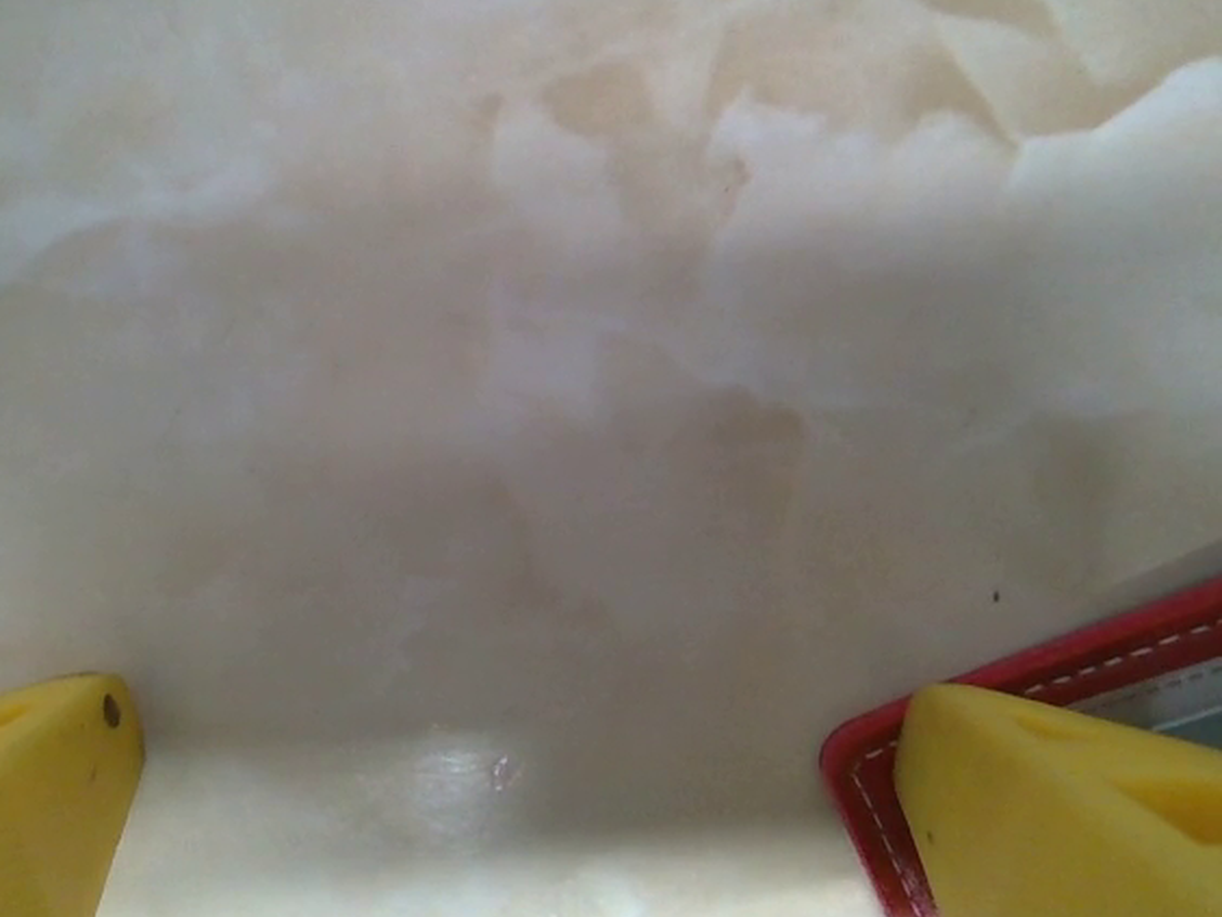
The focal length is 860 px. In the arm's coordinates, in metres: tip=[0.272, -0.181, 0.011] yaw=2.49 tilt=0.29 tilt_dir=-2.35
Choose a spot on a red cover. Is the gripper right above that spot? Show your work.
Red cover: pixel (1171, 634)
Going straight down, the gripper lands at: (521, 717)
Error right in the image ≈ 0.071 m
Error up in the image ≈ 0.011 m
Image right, in the arm's axes = (cos(yaw), sin(yaw)) = (cos(2.49), sin(2.49)) = (-0.795, 0.606)
Image up, in the arm's axes = (-sin(yaw), cos(yaw)) = (-0.606, -0.795)
Move = error right × image right + error up × image up = 0.071 × (-0.795, 0.606) + 0.011 × (-0.606, -0.795) = (-0.063, 0.034) m
Goal = tip + move = (0.272, -0.181) + (-0.063, 0.034) = (0.209, -0.147) m
Distance to move = √((-0.063)² + 0.034²) = 0.072 m
Lined up (within 0.02 m)? 0.072 ≥ 0.02, so no
